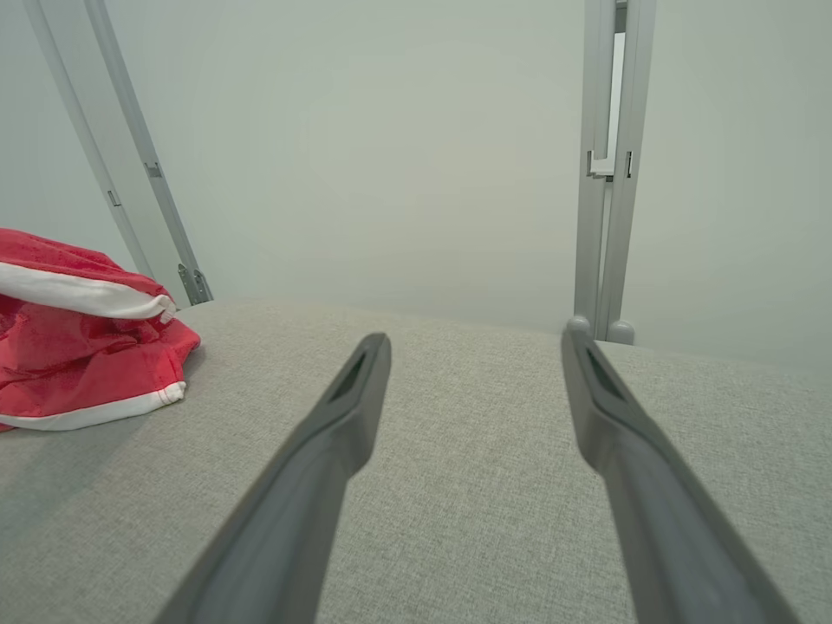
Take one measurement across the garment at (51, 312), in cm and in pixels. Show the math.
True span ≈ 15.7 cm
Edges: (46, 239), (60, 430)
Apparent span = √((60 − 46)² + (430 − 239)²) = 192 px
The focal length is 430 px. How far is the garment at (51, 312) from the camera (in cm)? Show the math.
Depth = focal length × true span ÷ apparent span = 430 × 15.7 ÷ 192 = 35.2 cm
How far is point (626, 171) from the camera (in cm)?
58.4
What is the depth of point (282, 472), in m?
0.070
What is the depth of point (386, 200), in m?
0.765
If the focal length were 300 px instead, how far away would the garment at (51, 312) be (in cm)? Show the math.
Depth = focal length × true span ÷ apparent span = 300 × 15.7 ÷ 192 = 24.5 cm
